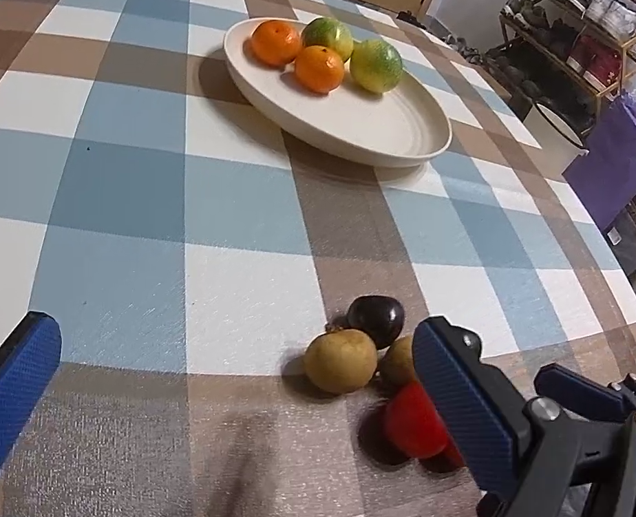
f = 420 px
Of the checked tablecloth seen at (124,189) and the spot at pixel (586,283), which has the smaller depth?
The checked tablecloth seen at (124,189), I think.
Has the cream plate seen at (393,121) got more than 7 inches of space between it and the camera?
Yes
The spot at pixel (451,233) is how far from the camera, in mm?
Estimated at 291 millimetres.
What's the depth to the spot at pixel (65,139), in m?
Its depth is about 0.201 metres.
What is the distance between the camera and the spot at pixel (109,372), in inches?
Depth: 5.7 inches.
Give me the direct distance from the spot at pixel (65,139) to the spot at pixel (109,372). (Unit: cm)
~14.0 centimetres
